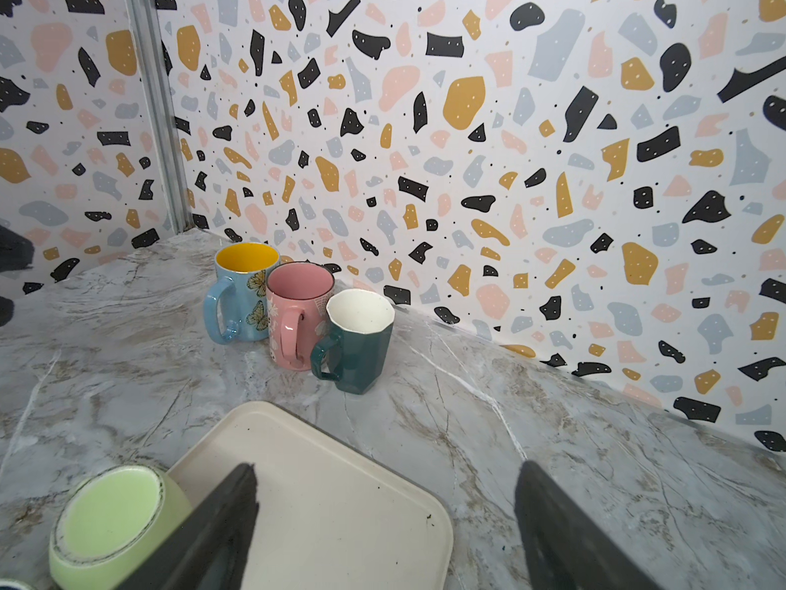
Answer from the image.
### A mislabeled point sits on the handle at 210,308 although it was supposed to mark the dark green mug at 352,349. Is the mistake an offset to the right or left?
Left

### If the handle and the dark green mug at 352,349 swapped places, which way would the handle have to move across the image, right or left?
Right

